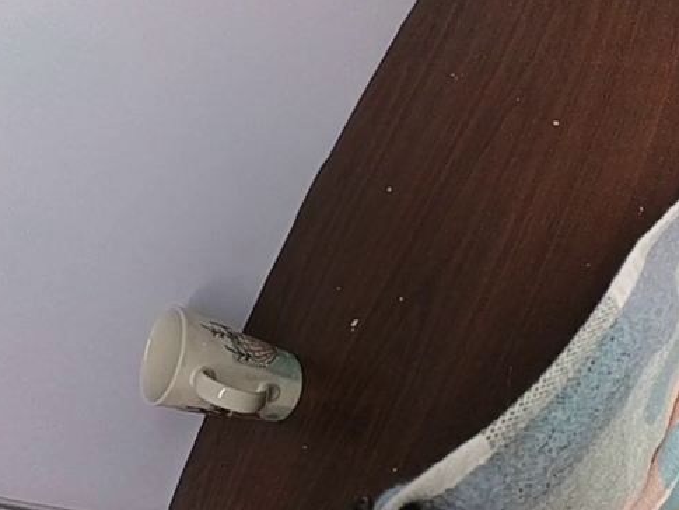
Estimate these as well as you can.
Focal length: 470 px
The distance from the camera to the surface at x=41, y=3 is 0.352 m.
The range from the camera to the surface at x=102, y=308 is 0.466 m.
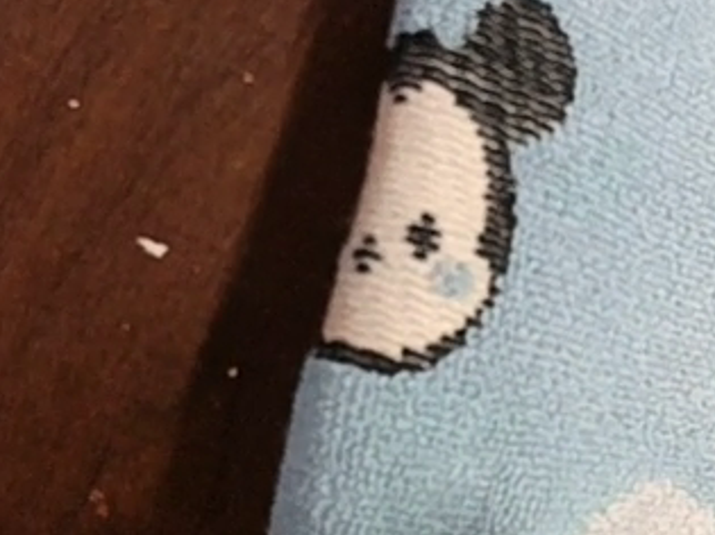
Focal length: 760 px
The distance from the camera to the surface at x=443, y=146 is 0.098 m.
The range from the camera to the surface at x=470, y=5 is 0.102 m.
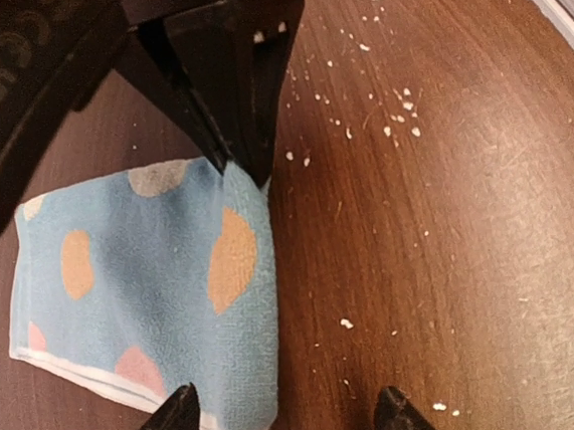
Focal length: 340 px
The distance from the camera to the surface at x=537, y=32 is 0.130 m.
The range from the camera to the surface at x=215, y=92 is 0.096 m.
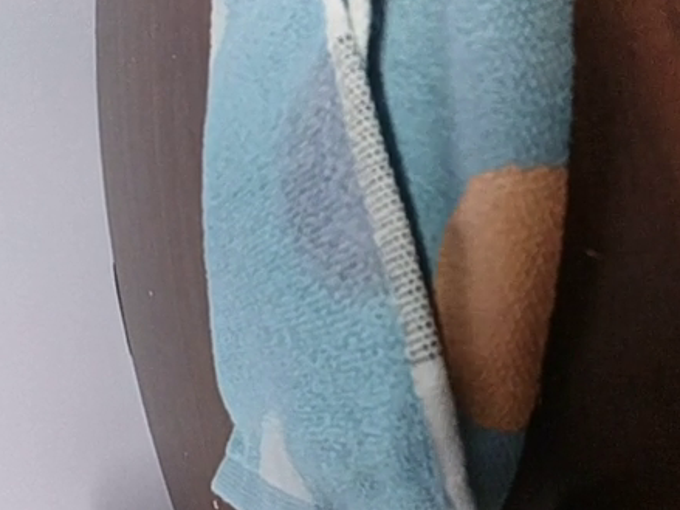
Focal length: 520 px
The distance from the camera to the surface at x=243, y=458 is 0.158 m.
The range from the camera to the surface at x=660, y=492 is 0.065 m.
